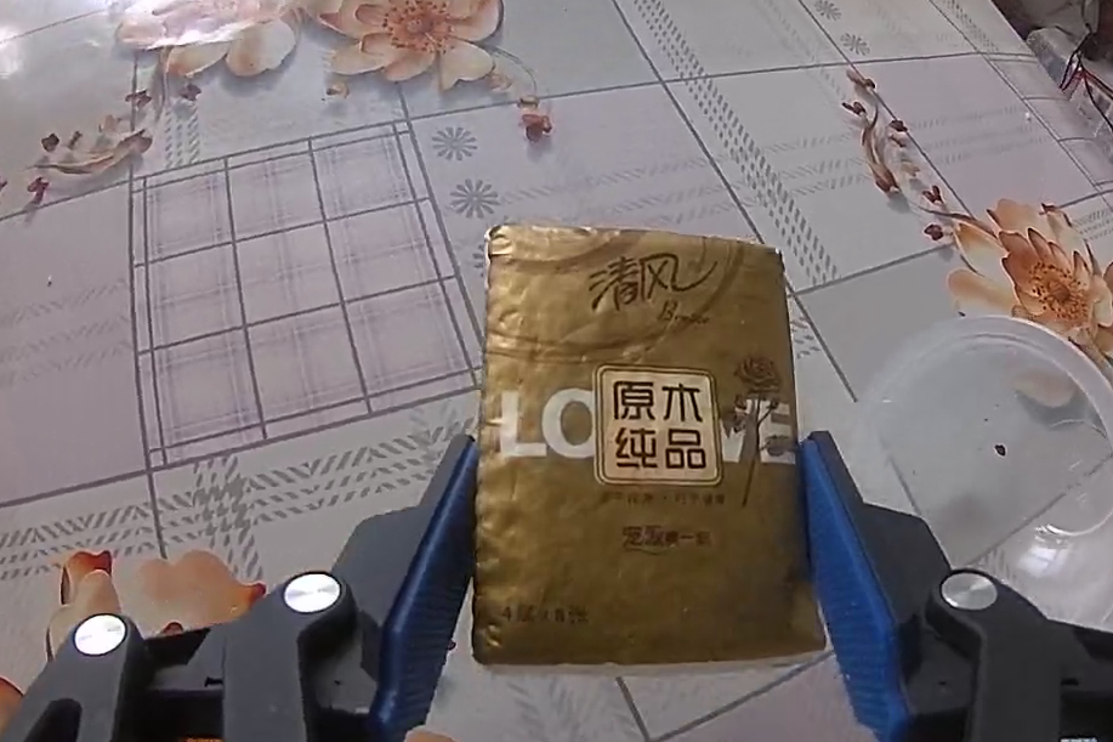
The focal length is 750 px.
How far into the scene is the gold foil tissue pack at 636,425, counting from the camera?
11.1 centimeters.
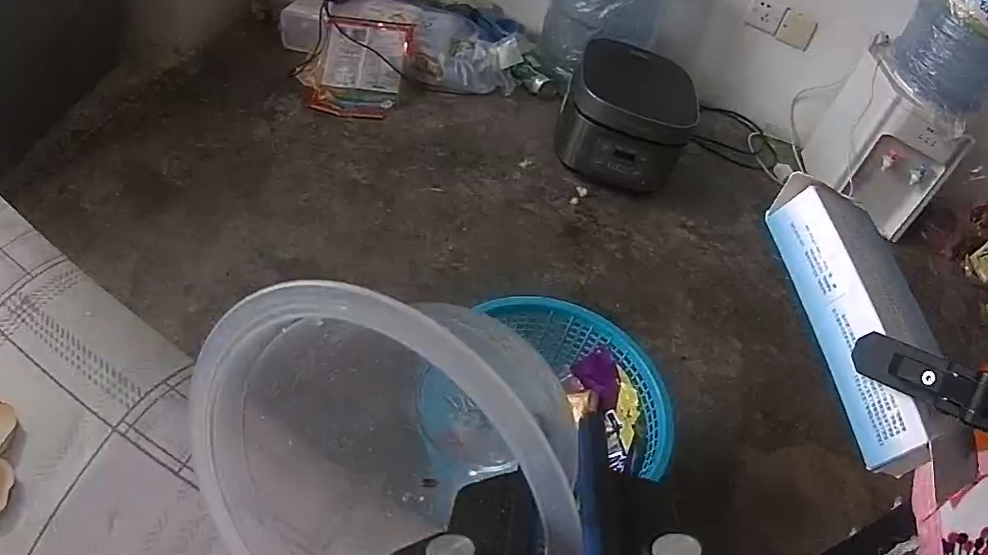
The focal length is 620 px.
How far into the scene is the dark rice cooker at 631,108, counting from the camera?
104.8 centimeters.
